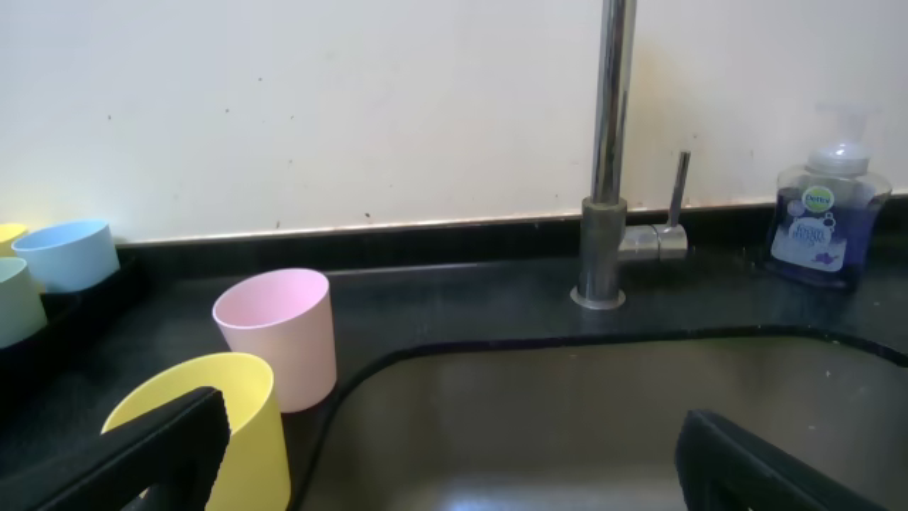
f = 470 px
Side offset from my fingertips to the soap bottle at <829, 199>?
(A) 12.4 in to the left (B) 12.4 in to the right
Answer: (B)
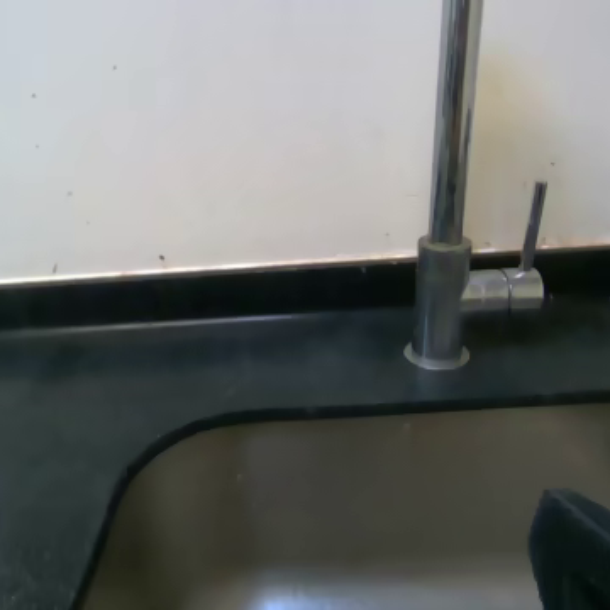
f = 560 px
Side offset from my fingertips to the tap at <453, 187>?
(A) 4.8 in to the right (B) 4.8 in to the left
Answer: (A)
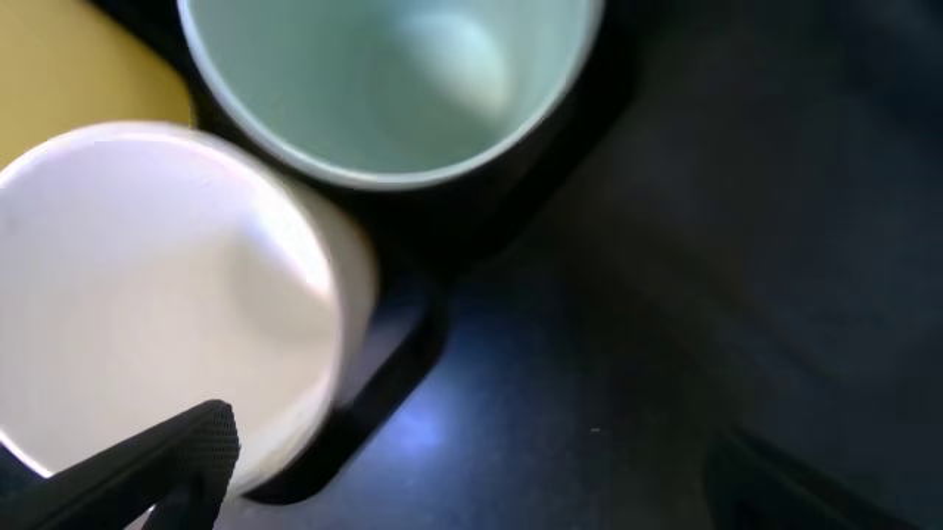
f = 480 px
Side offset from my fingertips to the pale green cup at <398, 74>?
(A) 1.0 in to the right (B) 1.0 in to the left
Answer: (B)
